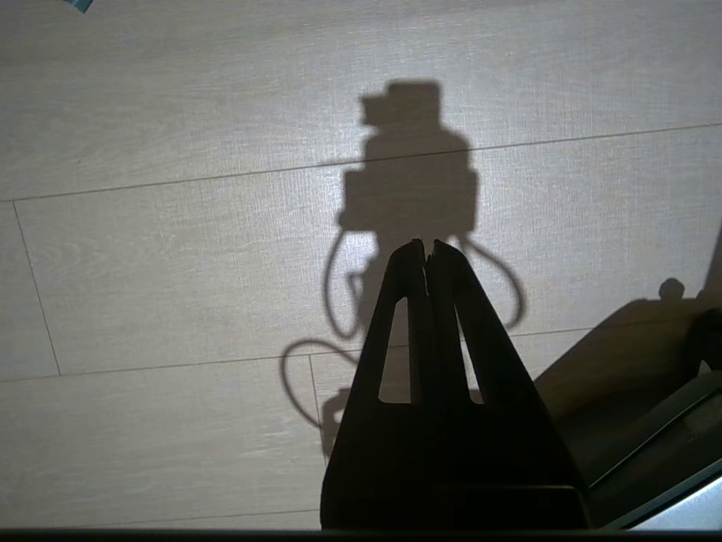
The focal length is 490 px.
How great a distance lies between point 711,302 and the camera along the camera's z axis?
1.615 ft

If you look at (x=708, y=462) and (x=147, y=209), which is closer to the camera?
(x=708, y=462)

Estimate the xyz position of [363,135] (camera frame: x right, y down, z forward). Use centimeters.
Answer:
(0.3, -13.3, 48.2)

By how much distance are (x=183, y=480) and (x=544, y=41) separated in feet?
2.026

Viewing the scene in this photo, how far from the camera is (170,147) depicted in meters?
0.497

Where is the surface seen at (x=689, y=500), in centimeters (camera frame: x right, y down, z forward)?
(19.4, 13.6, 27.6)

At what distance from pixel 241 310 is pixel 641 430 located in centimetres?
38.8

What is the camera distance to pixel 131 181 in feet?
1.665

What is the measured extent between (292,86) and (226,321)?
251mm

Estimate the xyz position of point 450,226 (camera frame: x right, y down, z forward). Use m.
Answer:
(0.092, -0.045, 0.496)

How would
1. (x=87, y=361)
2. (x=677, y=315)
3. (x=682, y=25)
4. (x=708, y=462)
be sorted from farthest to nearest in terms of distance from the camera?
(x=87, y=361) → (x=677, y=315) → (x=682, y=25) → (x=708, y=462)

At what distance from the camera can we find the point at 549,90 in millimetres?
461

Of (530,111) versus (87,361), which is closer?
(530,111)

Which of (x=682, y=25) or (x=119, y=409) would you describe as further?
(x=119, y=409)

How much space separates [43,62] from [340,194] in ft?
1.029

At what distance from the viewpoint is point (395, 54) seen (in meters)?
0.464

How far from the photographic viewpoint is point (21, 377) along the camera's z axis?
571mm

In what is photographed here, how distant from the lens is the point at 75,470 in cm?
59.4

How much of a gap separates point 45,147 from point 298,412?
0.379 metres

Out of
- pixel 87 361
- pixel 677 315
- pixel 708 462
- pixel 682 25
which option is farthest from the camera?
pixel 87 361

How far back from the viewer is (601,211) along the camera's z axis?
1.580 feet

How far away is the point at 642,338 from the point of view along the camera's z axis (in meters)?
0.505

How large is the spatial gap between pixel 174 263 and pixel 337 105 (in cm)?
23.6
